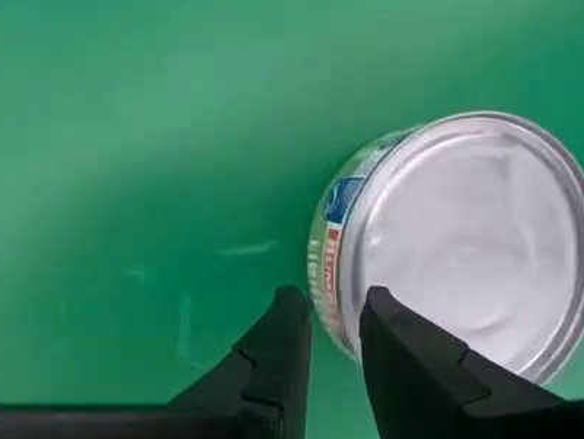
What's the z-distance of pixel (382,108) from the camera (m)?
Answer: 0.152 metres
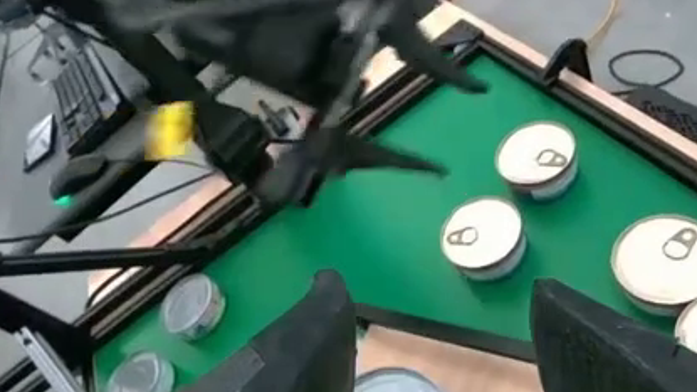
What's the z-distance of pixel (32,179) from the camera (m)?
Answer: 1.135 metres
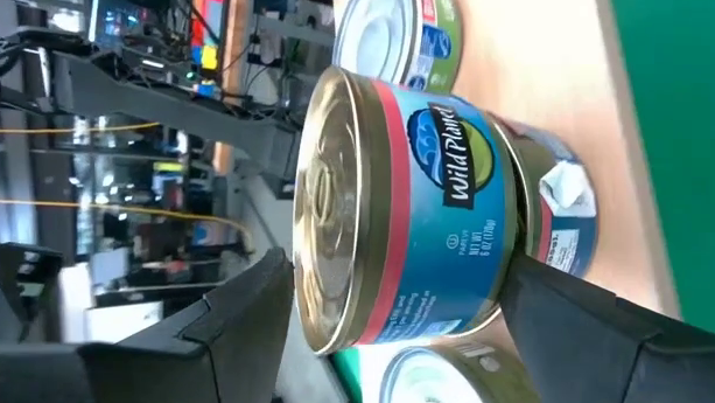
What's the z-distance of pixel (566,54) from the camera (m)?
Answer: 0.146 metres
